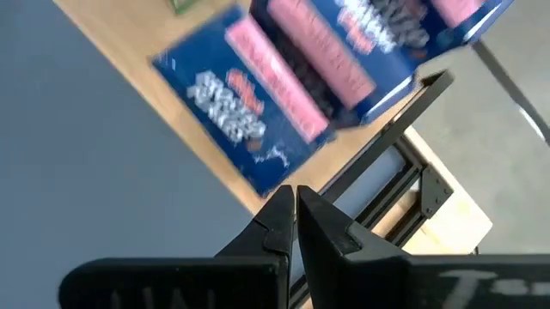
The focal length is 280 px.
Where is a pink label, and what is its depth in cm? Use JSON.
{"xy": [245, 37], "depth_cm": 11.1}
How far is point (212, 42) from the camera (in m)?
0.109
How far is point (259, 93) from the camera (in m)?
0.111
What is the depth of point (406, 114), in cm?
21.7
